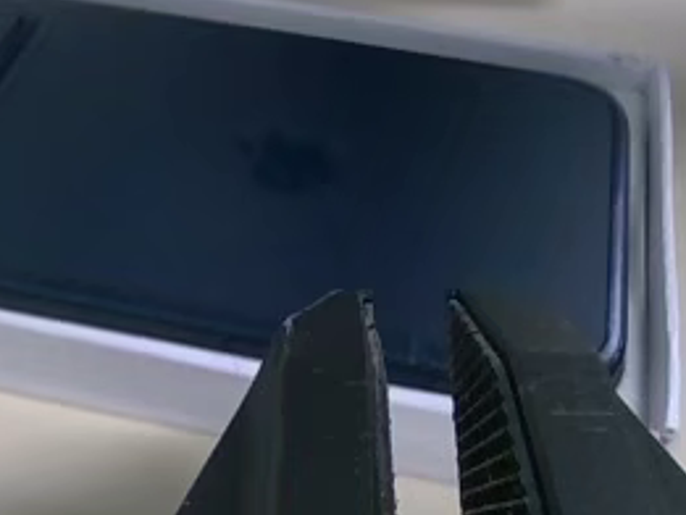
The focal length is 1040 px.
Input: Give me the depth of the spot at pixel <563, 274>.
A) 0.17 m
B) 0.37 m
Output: A) 0.17 m
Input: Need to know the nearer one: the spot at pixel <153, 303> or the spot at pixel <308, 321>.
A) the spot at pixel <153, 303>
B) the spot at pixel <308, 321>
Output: B) the spot at pixel <308, 321>
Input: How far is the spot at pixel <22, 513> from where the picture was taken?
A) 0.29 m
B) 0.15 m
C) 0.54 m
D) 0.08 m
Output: B) 0.15 m
